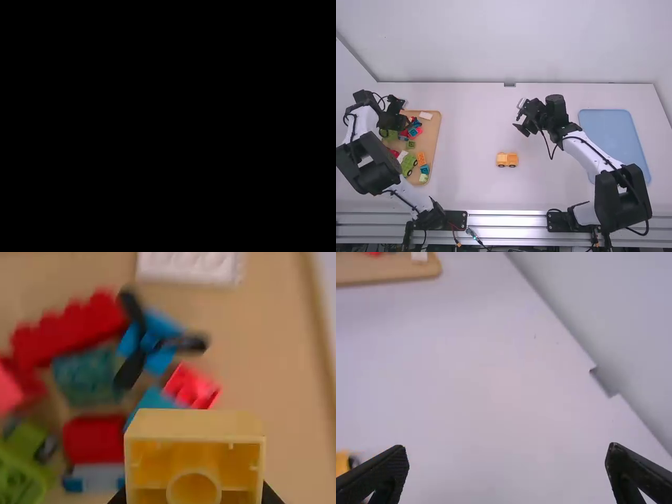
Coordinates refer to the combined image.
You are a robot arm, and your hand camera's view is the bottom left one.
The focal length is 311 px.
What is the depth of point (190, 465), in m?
0.076
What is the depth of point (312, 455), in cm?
21.4
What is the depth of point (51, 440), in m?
0.192
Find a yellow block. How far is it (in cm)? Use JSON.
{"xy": [197, 424], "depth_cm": 8.3}
